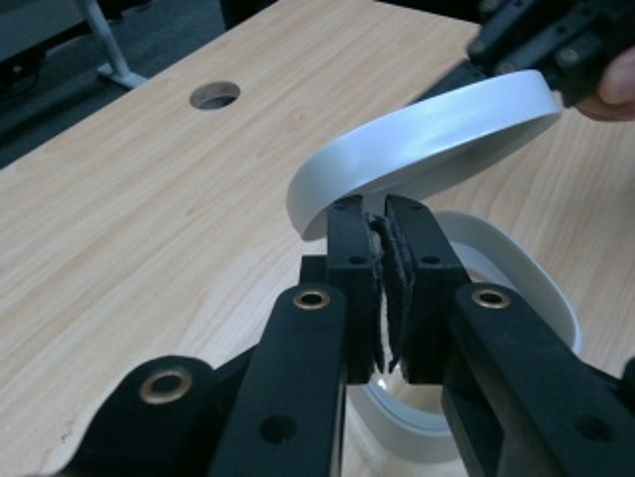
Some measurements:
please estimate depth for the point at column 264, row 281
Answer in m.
The depth is 0.281 m.
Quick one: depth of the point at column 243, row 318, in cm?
Somewhere near 26.5 cm.
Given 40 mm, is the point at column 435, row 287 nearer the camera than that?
No.
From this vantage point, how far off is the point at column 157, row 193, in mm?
343 mm from the camera.
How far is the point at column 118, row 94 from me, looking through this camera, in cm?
156.6 cm.
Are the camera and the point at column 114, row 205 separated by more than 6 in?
Yes.
